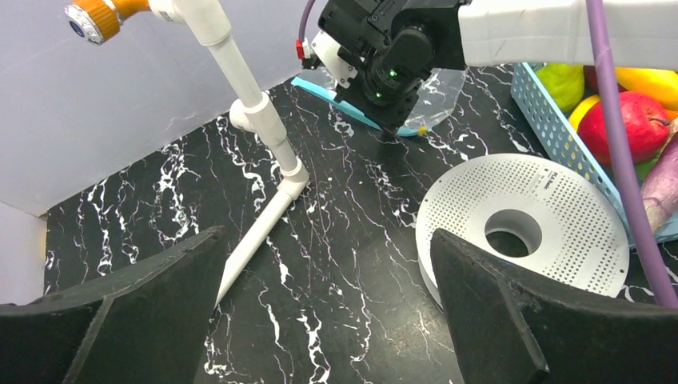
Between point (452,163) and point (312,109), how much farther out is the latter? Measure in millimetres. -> 123 millimetres.
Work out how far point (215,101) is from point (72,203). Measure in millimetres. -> 336 millimetres
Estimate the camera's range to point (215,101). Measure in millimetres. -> The camera is 641 millimetres from point (215,101).
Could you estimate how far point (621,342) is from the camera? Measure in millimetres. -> Its depth is about 52 millimetres.
